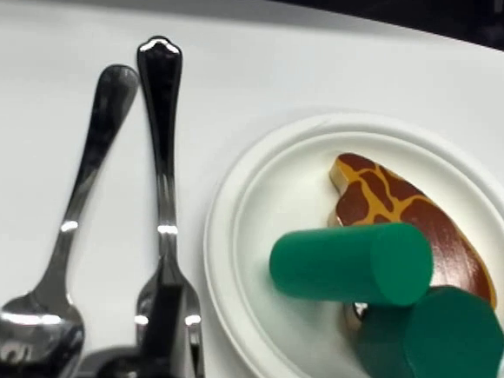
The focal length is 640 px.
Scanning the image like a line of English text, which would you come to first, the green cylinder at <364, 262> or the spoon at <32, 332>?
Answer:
the spoon
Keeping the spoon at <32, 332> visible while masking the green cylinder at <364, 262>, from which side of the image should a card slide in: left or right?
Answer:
right
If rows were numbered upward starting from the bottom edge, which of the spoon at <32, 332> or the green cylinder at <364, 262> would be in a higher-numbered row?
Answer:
the green cylinder
